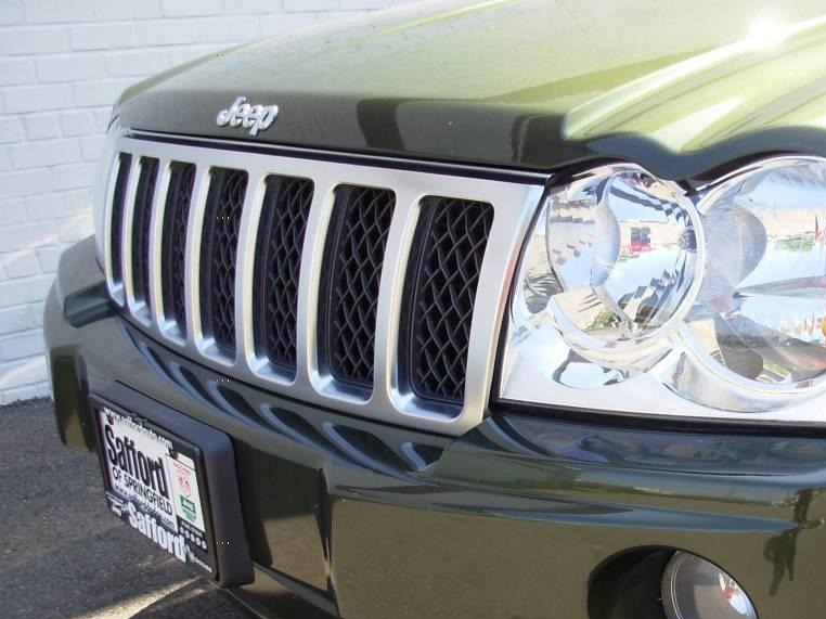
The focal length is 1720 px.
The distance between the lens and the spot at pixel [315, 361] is 172.5 centimeters.
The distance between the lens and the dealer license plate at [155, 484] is 186.3 centimeters.
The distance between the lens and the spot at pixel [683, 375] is 147.4 centimeters.
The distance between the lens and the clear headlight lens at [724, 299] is 146.8 centimeters.
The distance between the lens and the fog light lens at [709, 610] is 150.4 centimeters.
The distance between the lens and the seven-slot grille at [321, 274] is 171.8 centimeters.
